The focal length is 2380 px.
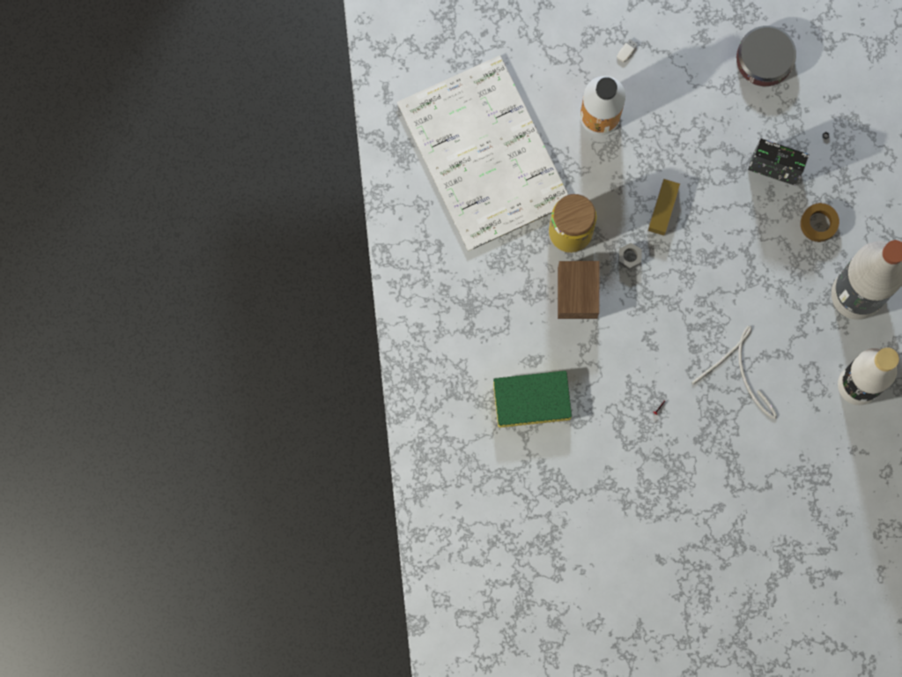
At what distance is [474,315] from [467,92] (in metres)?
0.33

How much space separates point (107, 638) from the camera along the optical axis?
4.05 m

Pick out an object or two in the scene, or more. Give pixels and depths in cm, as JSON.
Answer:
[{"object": "bottle", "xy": [602, 105], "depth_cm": 336.3}, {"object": "sponge", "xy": [532, 398], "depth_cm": 338.8}]

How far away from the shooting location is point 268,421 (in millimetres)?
4112

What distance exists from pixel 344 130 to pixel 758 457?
1147 millimetres

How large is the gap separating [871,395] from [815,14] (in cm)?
59.3

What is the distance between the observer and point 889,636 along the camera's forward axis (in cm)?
335.9

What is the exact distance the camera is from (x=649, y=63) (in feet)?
11.49

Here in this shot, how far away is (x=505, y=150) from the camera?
3470mm

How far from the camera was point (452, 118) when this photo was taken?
11.411 feet

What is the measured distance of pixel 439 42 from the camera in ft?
11.51

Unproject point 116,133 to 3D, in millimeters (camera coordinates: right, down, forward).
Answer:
(-590, -361, 4200)

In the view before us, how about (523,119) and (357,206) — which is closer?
(523,119)

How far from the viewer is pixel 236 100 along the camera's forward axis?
4210 mm

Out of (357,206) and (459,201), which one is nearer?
(459,201)

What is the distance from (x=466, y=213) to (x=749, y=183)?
415mm

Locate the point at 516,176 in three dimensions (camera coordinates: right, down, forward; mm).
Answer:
(95, -235, 3463)
